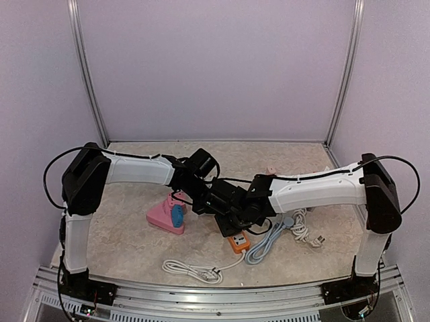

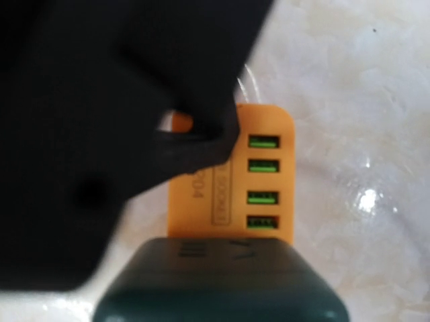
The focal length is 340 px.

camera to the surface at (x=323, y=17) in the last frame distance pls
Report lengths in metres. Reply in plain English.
The depth at the surface at (x=323, y=17) in the last frame is 0.170 meters.

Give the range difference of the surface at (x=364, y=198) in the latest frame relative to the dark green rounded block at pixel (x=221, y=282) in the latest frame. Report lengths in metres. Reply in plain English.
The distance from the camera to the surface at (x=364, y=198) in the latest frame exceeds that to the dark green rounded block at pixel (x=221, y=282) in the latest frame by 0.094 meters.

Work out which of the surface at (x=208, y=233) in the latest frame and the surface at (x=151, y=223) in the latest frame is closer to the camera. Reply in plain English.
Of the surface at (x=208, y=233) in the latest frame and the surface at (x=151, y=223) in the latest frame, the lower depth value goes to the surface at (x=208, y=233) in the latest frame.

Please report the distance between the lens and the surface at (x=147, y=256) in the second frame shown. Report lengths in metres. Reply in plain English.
The distance between the camera and the surface at (x=147, y=256) in the second frame shown comes out to 0.089 meters.

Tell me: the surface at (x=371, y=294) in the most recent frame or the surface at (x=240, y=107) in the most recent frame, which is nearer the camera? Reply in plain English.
The nearer to the camera, of the surface at (x=371, y=294) in the most recent frame and the surface at (x=240, y=107) in the most recent frame, is the surface at (x=240, y=107) in the most recent frame.

